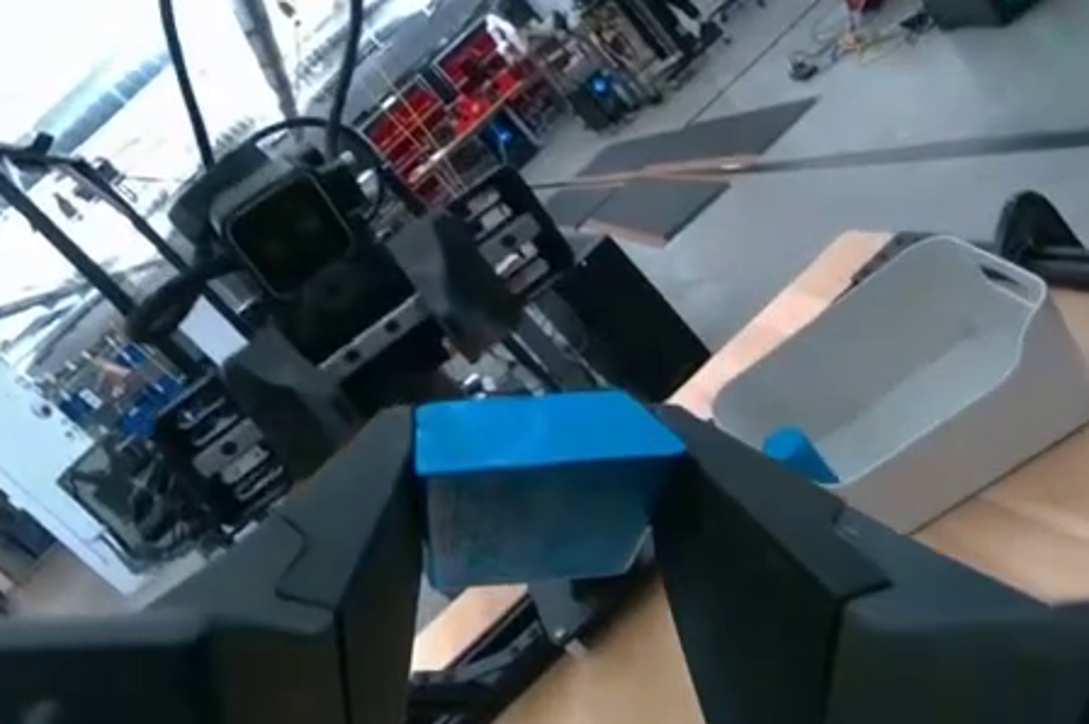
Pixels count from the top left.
- Estimate the camera's range to the cyan block at (543, 467).
Options: 8.6 cm | 4.1 cm
- 8.6 cm
- Any idea how wide the cyan block at (543, 467) is?
Options: 0.8 cm | 1.2 cm | 1.8 cm | 2.8 cm
- 2.8 cm
